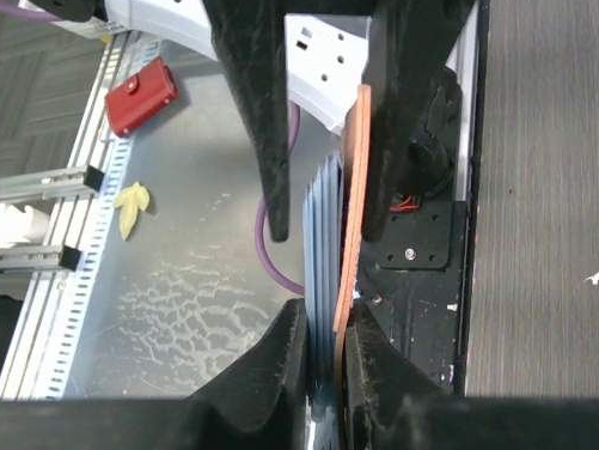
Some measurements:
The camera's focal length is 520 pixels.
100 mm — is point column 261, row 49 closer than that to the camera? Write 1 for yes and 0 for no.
0
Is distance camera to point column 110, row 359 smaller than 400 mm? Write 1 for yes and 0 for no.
0
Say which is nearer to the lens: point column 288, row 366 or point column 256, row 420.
It's point column 256, row 420.
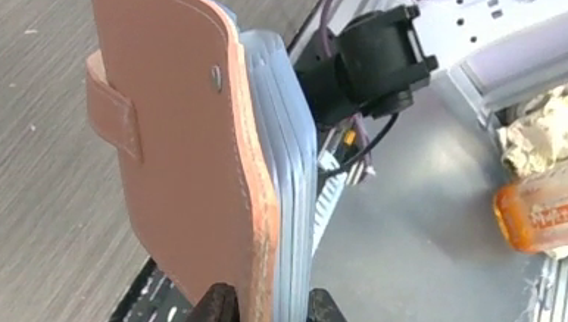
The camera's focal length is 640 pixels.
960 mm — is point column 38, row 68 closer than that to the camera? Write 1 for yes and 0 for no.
1
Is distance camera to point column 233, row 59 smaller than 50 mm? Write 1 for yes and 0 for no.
0
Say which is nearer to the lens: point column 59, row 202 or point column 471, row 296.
It's point column 59, row 202.
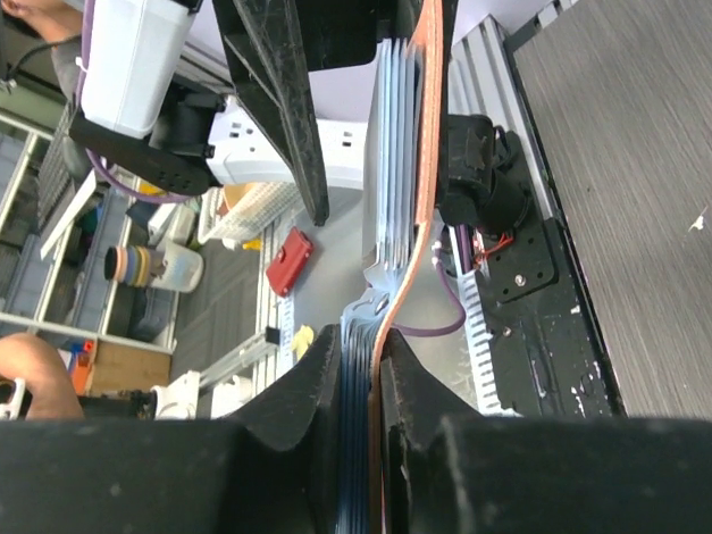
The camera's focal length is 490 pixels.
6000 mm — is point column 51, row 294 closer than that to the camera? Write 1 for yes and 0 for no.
1
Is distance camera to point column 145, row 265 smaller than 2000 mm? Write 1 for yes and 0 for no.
0
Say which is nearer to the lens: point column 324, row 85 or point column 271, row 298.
It's point column 324, row 85.
